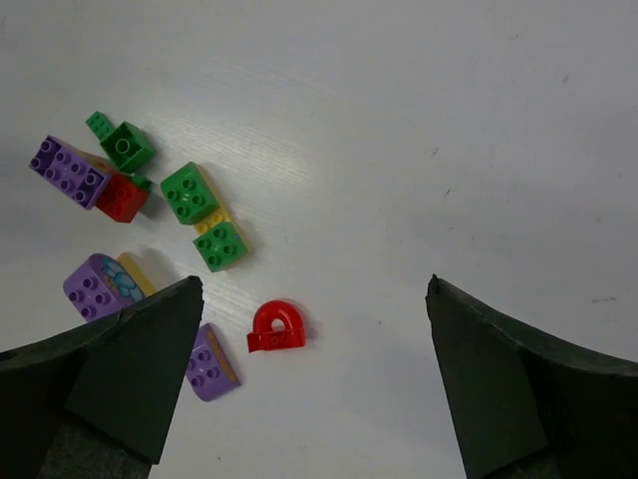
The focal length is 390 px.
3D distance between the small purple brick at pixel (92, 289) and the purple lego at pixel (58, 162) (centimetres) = 10.5
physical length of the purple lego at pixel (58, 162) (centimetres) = 6.2
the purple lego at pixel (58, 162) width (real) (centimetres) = 3.1
